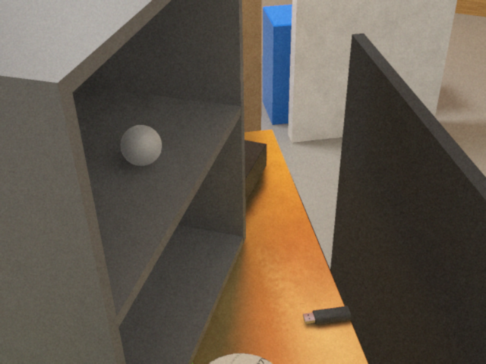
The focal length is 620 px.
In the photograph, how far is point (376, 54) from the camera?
0.941 m

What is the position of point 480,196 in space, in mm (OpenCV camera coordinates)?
(250, 16, 658)

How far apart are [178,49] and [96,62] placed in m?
0.328

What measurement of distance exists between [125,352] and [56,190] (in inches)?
13.57

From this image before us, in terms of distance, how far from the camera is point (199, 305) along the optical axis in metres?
0.728

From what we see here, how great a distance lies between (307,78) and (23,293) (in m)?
1.659

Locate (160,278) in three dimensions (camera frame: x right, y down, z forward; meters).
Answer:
(-0.101, 0.119, 0.764)

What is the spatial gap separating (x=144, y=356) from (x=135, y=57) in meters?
0.333

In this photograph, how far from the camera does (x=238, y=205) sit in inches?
31.35

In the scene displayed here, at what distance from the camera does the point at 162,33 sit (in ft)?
2.246

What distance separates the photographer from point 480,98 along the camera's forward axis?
7.835ft

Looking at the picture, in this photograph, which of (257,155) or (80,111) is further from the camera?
(257,155)

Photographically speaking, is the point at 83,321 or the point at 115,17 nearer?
the point at 115,17

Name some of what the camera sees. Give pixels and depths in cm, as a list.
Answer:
- ball (140,145): 58.9 cm

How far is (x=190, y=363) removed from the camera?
0.672 meters

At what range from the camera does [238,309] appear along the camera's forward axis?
737 millimetres

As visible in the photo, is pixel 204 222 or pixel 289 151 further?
pixel 289 151

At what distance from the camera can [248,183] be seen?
0.901 metres
